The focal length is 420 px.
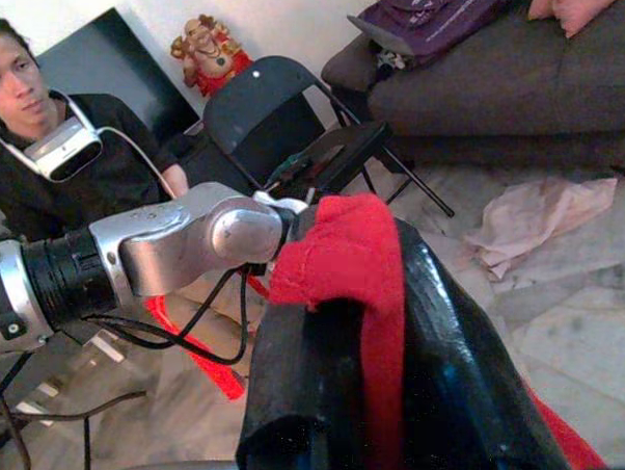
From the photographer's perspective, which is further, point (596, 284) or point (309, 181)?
point (309, 181)

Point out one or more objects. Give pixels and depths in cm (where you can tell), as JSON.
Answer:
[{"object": "person", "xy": [112, 181], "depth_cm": 103.6}, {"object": "folding chair", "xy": [284, 125]}]

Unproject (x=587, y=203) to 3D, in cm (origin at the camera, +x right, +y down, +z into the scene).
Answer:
(67.4, -7.8, 102.0)

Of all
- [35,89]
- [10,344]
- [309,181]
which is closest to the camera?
[10,344]

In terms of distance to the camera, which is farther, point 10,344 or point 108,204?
point 108,204

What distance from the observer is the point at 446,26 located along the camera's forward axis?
1.21 metres

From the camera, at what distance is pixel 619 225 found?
3.207 feet

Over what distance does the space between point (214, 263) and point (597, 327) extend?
876 millimetres

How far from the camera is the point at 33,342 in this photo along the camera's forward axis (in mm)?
271

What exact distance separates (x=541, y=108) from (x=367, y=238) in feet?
3.68

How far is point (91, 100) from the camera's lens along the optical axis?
3.274ft

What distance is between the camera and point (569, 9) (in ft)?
3.04

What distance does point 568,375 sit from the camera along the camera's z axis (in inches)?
33.14

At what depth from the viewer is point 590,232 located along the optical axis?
1.00 m

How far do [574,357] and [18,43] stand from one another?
1311mm

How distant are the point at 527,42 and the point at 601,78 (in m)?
0.22

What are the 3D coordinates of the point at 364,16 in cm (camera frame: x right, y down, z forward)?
(17.9, -74.6, 141.9)

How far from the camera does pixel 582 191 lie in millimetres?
1030
